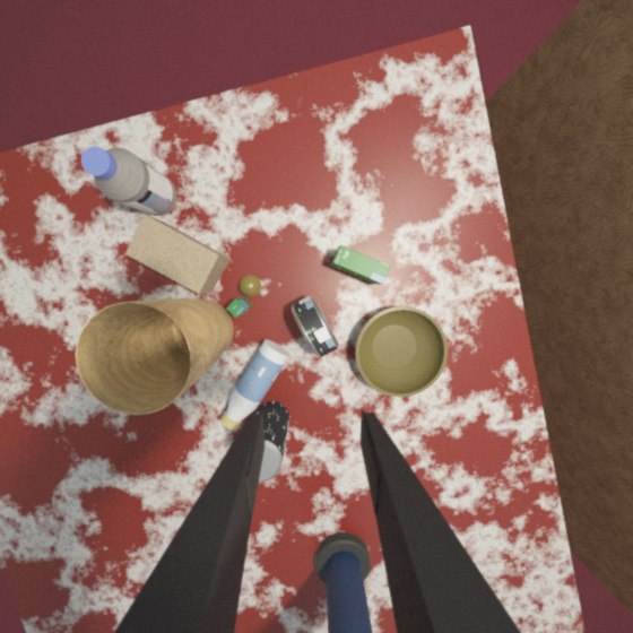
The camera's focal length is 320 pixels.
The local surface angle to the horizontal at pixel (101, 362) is 89 deg.
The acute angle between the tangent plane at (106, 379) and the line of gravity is 1 deg.
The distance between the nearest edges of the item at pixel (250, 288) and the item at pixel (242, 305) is 0.6 centimetres.
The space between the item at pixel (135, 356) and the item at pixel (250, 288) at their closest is 3.9 centimetres.
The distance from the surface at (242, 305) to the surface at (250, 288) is 3.4 centimetres.
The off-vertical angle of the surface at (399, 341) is 90 deg.
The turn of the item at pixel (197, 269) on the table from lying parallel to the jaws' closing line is 30 deg.
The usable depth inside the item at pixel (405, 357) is 4.1 centimetres.
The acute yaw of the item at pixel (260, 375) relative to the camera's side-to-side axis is 57 deg.
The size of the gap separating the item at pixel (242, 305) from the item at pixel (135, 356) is 1.2 centimetres.
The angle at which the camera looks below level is 84 deg.
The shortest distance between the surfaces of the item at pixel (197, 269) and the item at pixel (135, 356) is 0.9 centimetres.
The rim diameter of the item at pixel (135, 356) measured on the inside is 10.7 centimetres.
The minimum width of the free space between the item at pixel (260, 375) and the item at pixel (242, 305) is 5.0 centimetres.
